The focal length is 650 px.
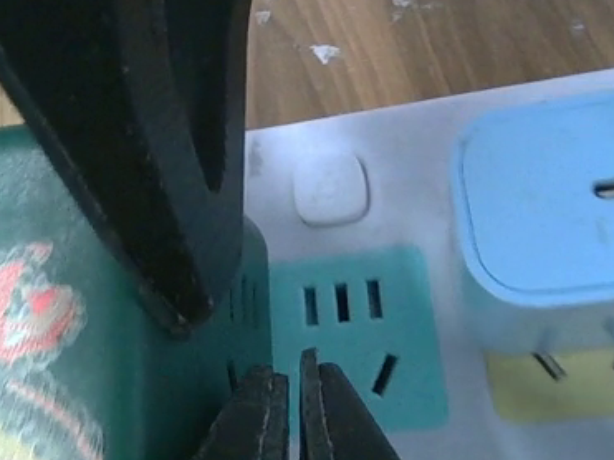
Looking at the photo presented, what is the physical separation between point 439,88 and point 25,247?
121mm

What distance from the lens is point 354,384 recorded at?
12.5cm

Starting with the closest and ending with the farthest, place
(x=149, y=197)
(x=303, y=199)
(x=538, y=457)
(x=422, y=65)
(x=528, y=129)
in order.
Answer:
(x=149, y=197) → (x=528, y=129) → (x=538, y=457) → (x=303, y=199) → (x=422, y=65)

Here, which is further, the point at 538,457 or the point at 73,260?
the point at 538,457

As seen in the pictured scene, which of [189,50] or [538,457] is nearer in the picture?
[189,50]

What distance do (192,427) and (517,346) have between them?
0.056 m

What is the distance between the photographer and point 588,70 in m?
0.163

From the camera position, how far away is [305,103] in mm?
178

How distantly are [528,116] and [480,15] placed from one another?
0.099 meters

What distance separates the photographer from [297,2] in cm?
19.0

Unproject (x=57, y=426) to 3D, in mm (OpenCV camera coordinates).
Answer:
(-28, 22, 72)

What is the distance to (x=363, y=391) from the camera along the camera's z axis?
0.124 m

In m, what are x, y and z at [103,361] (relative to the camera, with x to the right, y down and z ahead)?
(-0.023, 0.015, 0.074)

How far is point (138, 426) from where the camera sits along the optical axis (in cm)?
7.3

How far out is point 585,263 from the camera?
80 mm

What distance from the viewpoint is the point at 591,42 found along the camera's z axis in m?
0.165

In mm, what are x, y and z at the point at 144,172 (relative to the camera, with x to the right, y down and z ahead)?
(-16, -6, 62)

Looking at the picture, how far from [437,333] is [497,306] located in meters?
0.039

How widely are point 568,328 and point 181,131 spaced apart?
6.2cm

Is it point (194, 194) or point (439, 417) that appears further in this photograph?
point (439, 417)

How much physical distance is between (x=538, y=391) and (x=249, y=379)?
5.7cm

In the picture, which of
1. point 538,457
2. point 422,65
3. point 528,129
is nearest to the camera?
point 528,129

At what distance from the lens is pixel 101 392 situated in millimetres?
73
